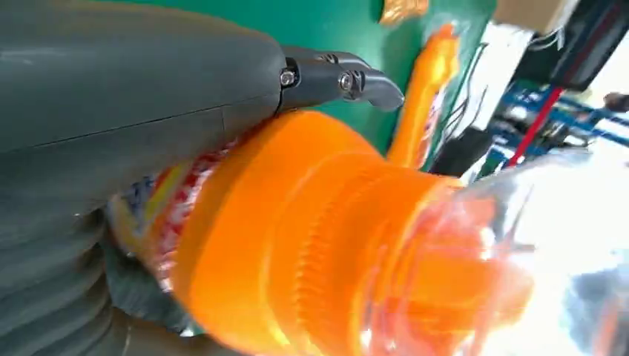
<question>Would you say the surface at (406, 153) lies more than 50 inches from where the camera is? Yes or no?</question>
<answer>No.</answer>
